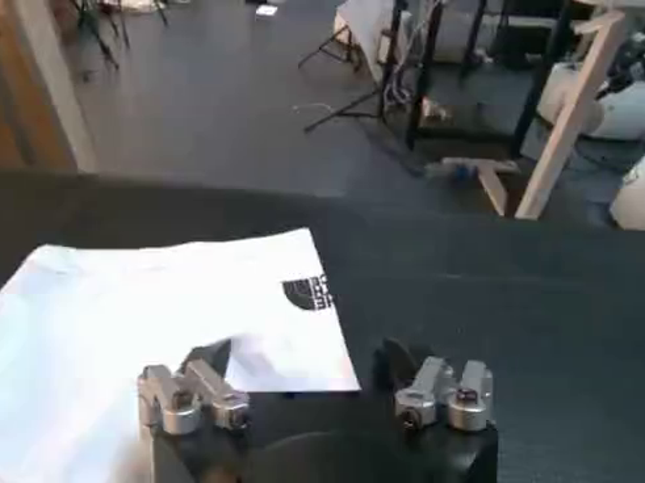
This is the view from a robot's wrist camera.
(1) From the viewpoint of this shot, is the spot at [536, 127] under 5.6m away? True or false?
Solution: true
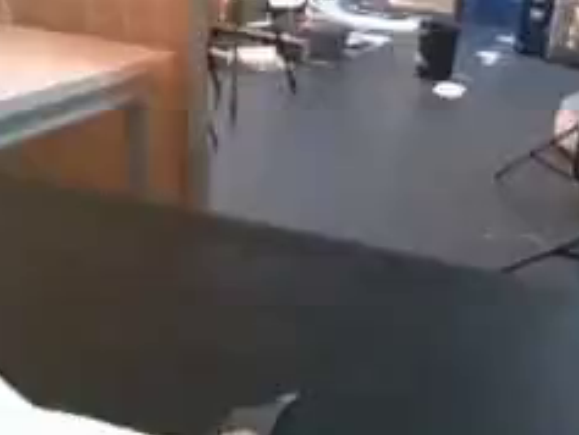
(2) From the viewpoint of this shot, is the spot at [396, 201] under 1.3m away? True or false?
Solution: false
